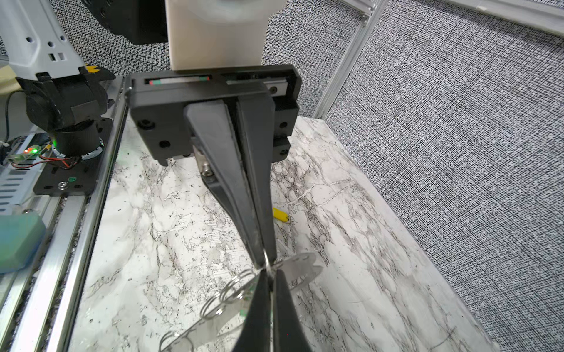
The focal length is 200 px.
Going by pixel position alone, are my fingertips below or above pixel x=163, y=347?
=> Above.
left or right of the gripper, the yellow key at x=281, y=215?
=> Right.
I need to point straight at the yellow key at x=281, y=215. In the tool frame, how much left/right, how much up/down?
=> 0.8in to the right and 7.7in down.
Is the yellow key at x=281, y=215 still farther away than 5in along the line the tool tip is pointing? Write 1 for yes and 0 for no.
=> 1
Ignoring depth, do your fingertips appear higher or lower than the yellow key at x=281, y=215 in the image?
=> Lower.
